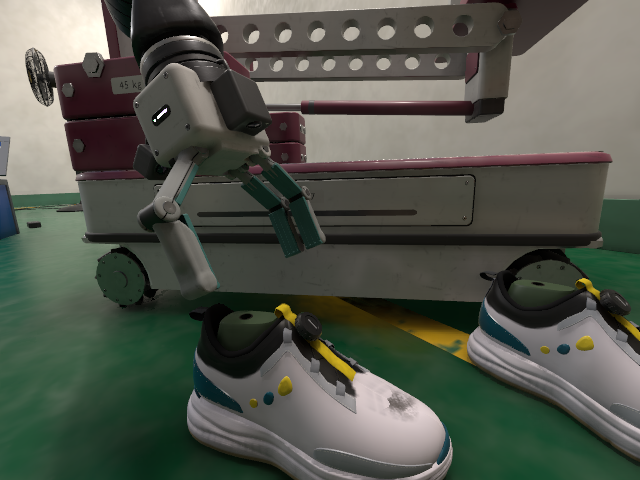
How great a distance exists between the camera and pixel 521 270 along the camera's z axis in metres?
0.398

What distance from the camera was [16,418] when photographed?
0.926 ft

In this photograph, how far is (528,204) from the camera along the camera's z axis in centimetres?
36.8

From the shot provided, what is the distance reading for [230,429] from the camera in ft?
0.755

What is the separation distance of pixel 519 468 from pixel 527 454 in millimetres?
17

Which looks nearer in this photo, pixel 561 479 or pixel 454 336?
pixel 561 479

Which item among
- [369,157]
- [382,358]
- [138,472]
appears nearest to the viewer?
[138,472]

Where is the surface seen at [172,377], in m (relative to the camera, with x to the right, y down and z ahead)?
(-0.168, 0.157, 0.335)

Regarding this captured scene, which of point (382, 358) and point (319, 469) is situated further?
point (382, 358)

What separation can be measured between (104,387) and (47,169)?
15.372 ft

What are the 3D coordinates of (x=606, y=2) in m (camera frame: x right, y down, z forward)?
(0.733, -0.608, 0.752)

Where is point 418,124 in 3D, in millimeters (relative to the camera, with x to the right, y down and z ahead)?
(418, -490, 1247)

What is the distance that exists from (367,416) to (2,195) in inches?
74.77

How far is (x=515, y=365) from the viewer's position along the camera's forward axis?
0.972 ft

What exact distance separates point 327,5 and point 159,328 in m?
1.845

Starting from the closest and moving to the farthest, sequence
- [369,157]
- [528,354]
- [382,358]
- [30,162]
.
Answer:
[528,354]
[382,358]
[369,157]
[30,162]

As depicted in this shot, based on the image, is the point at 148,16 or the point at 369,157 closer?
the point at 148,16

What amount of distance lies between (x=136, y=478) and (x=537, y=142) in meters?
1.173

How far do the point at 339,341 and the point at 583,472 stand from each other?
249mm

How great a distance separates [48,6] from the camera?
344.0 centimetres

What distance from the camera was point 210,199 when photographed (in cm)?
43.8

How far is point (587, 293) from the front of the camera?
26.3 cm

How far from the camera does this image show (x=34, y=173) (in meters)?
3.581
